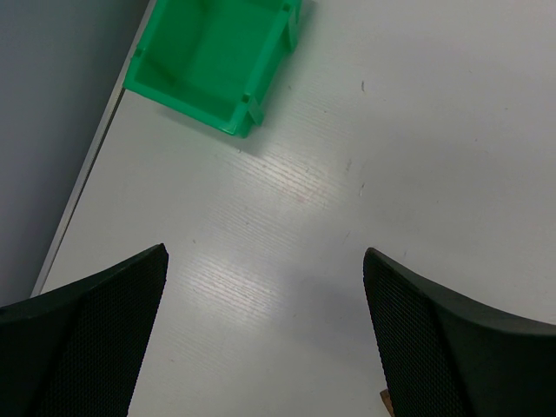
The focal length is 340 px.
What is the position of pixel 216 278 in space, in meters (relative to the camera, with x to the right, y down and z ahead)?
(-0.069, 0.078, 0.389)

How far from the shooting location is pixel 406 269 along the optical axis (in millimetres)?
116

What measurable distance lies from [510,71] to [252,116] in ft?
0.901

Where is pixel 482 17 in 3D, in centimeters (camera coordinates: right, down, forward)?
(21.8, -20.4, 35.5)

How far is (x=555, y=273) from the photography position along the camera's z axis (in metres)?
0.347

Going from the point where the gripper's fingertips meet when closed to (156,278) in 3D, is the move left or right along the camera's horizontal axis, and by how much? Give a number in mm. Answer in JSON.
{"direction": "left", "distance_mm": 42}

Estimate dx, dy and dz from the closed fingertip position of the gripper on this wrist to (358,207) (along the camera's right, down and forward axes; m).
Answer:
(0.095, -0.021, 0.222)

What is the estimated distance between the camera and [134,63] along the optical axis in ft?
1.027

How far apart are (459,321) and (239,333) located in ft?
1.134

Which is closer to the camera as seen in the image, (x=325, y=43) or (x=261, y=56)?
(x=261, y=56)

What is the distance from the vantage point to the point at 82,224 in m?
0.410

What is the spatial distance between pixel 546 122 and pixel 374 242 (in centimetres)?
21.5

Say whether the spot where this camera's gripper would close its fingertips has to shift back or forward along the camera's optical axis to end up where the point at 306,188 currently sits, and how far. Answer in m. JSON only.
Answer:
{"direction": "forward", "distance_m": 0.228}

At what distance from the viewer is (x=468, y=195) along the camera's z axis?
35.7 centimetres

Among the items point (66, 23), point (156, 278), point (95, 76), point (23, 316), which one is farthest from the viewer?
point (95, 76)

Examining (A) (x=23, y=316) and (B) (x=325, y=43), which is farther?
(B) (x=325, y=43)

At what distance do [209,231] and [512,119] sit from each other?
0.347 meters

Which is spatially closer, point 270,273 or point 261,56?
point 261,56

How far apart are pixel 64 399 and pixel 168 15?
0.339 meters

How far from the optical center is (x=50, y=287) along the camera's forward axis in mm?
415

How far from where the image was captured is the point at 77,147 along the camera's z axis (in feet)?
1.367

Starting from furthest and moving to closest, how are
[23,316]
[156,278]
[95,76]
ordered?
[95,76] > [156,278] > [23,316]

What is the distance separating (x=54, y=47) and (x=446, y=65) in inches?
15.98

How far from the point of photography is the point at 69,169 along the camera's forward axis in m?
0.421

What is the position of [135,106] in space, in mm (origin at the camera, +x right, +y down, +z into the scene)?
(-169, -124, 403)

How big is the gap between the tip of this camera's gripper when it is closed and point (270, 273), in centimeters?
23.8

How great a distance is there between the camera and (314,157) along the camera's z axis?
1.236 feet
